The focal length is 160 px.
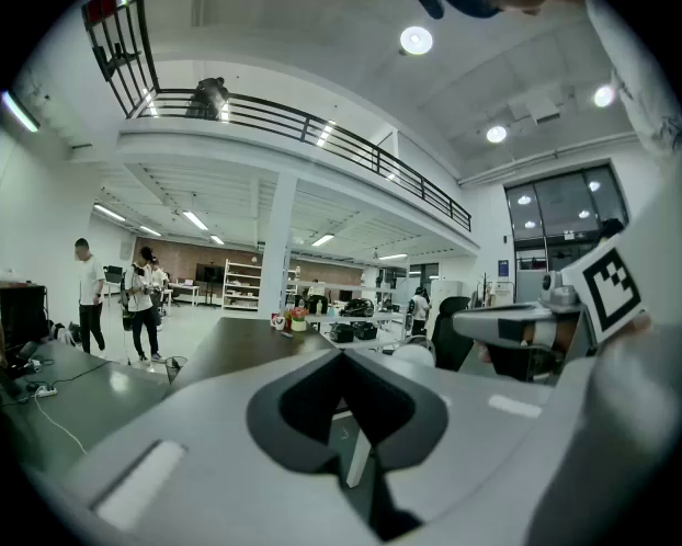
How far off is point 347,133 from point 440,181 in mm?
2931

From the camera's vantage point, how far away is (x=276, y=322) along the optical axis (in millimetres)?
1157

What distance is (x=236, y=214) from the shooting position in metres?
3.263

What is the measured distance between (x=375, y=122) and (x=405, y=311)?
4.199 meters

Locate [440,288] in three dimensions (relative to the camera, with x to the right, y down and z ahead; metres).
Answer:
(3.028, 0.490, 4.603)

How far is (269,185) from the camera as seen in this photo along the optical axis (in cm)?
219.9

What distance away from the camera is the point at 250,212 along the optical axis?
311.8 centimetres

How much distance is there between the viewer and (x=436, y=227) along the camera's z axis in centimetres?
284.8

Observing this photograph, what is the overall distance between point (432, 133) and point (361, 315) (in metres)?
4.399

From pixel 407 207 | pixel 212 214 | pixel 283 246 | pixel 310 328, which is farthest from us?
pixel 212 214

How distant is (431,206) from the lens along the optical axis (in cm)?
263.8

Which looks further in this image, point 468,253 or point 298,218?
point 468,253

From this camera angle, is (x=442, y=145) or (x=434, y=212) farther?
(x=442, y=145)

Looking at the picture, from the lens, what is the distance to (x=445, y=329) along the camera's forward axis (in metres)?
1.092

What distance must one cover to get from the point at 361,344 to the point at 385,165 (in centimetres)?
297.2

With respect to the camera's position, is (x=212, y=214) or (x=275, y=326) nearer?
(x=275, y=326)

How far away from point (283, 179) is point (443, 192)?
365.4 centimetres

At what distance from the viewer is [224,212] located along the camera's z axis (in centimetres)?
312.2

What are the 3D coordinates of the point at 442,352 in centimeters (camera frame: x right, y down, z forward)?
(76.1, 60.0, 106.2)

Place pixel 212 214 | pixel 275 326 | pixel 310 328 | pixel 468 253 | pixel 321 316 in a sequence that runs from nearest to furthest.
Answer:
pixel 275 326, pixel 310 328, pixel 321 316, pixel 212 214, pixel 468 253

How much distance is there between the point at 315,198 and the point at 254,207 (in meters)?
1.064

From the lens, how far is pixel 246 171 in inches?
59.41

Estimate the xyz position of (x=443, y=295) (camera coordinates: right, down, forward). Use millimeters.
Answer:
(3069, 678, 4477)
